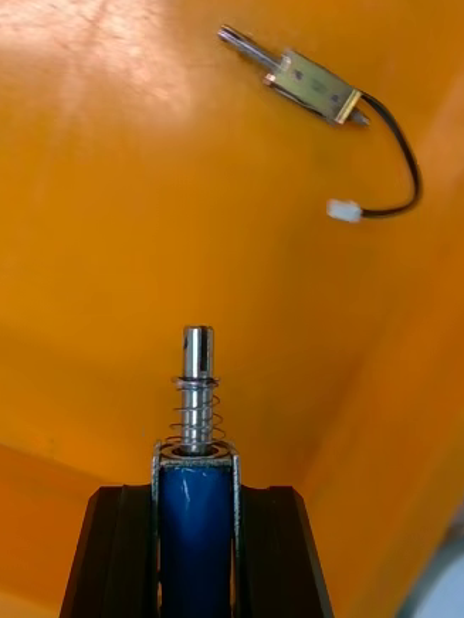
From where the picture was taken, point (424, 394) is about 20 centimeters away.
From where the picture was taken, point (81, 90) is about 20 centimeters away.
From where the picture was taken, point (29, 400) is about 24 centimeters away.
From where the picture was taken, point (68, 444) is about 25 centimeters away.
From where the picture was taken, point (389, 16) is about 20 centimeters away.
